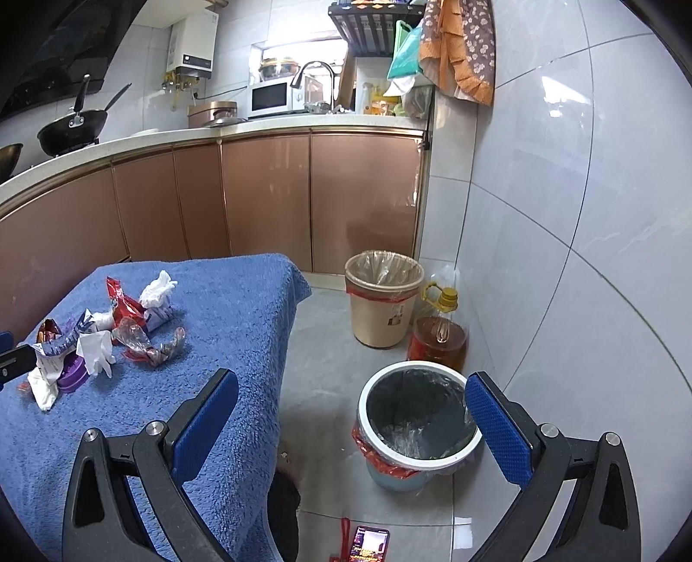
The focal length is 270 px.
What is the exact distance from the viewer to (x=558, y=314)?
0.287 m

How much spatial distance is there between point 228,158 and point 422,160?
853 mm

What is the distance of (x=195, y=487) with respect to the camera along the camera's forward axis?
14.6 cm

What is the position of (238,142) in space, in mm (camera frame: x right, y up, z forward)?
(-504, 676, 972)

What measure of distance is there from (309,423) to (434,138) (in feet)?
3.102

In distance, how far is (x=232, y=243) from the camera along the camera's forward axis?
125.0 centimetres

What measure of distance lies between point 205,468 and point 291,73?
1877 mm

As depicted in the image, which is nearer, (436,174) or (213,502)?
(213,502)

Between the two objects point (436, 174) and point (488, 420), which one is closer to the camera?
point (488, 420)

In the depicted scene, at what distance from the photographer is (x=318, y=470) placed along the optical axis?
1.880ft

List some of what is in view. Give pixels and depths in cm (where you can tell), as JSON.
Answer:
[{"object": "beige bin", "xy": [383, 302], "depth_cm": 83.1}, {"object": "white-rimmed bin", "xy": [414, 424], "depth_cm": 60.7}, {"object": "phone", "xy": [370, 544]}]

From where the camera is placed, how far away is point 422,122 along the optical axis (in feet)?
2.684

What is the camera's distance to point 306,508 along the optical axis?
0.476 metres

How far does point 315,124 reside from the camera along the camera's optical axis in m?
0.897

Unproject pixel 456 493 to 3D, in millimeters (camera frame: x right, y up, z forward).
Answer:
(260, -495, 487)

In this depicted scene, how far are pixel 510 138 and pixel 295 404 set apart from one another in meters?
0.906

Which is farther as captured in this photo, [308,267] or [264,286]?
[308,267]

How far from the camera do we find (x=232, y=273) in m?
0.447
